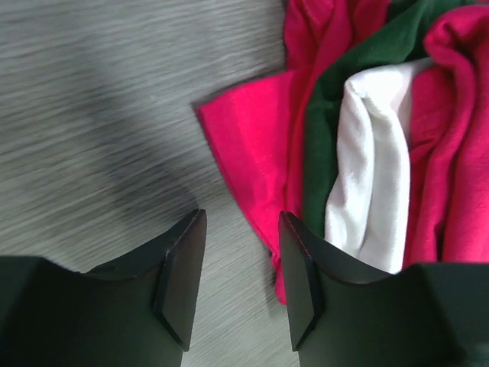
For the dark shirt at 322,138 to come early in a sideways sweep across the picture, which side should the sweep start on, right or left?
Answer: Right
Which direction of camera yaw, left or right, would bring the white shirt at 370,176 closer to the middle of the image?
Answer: Right
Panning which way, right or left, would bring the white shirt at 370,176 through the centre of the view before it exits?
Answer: Right
